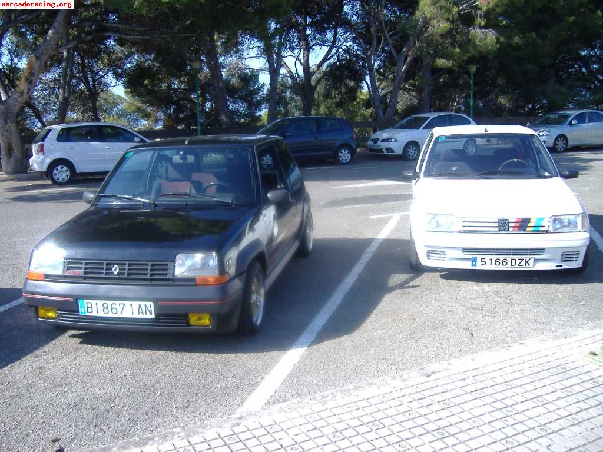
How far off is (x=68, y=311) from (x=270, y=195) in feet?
6.63

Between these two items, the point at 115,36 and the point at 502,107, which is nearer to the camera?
the point at 115,36

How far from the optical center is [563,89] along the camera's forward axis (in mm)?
28594

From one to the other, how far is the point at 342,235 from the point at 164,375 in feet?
16.3

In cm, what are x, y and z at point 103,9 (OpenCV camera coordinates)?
(-673, -737, 1995)

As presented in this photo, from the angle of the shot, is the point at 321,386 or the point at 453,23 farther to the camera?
the point at 453,23

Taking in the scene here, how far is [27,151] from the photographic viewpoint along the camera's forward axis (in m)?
21.2

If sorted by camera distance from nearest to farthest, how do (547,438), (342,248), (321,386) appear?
(547,438) → (321,386) → (342,248)

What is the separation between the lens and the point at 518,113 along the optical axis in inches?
1260

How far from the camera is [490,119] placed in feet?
94.8

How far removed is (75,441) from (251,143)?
3.39 m

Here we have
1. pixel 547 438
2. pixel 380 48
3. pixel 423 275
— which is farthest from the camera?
pixel 380 48

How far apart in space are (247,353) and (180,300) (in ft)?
2.33

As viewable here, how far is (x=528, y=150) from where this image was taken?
745 cm

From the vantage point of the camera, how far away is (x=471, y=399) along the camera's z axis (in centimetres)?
375

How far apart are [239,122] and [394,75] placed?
8361 millimetres

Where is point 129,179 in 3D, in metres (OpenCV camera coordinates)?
(-1.73, -0.47, 5.89)

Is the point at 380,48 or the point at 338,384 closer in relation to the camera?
the point at 338,384

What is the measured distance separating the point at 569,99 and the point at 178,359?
3024cm

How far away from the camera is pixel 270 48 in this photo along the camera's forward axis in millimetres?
20516

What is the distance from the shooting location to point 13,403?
12.7ft

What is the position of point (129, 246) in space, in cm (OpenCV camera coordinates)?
(-133, 16, 453)

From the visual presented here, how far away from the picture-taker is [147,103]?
26797mm
